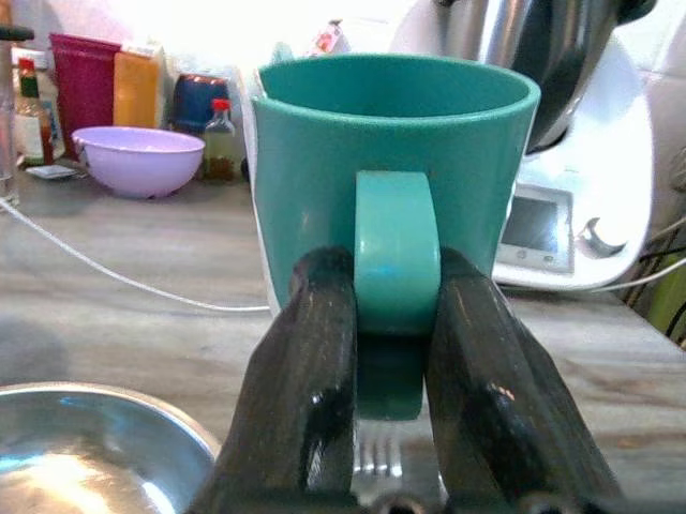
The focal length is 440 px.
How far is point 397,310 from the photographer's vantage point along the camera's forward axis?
0.073 meters

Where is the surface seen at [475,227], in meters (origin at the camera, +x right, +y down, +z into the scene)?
(0.033, -0.006, 0.108)

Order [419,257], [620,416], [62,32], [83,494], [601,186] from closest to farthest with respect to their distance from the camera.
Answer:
[419,257] < [83,494] < [620,416] < [601,186] < [62,32]

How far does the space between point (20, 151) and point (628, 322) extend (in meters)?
0.675

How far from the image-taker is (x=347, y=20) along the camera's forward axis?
62.7cm

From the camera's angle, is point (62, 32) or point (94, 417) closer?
point (94, 417)

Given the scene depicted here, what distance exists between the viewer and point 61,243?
36.6cm

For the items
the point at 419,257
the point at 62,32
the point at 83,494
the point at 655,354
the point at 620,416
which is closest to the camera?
the point at 419,257

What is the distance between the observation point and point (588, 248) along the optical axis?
0.398 m

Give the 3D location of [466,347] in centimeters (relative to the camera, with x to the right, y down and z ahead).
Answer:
(1.8, 1.4, 6.3)

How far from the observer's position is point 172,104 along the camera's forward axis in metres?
0.615

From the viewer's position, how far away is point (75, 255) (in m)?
0.352

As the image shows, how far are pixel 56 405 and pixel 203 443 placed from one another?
0.207 feet

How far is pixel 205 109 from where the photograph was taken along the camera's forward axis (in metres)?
0.592

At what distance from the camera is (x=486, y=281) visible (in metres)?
0.075

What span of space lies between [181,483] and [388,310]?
0.127 m

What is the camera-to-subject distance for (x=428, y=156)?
0.089 meters

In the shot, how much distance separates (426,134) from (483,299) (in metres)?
0.036

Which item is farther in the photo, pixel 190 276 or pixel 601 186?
pixel 601 186

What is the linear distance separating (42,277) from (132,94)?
35.0cm

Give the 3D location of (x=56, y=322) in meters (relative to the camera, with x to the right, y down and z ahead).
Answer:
(-0.180, 0.045, 0.271)

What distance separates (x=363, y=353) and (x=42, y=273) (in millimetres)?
329

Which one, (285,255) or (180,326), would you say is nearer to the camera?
(285,255)
